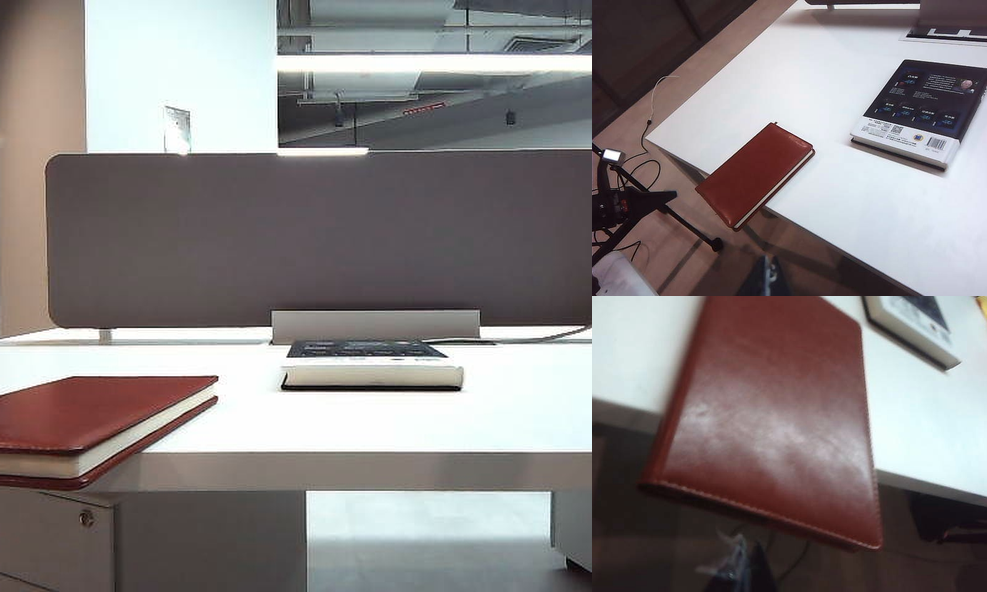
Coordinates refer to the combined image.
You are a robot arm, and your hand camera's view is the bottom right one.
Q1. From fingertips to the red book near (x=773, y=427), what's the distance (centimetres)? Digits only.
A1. 10.1

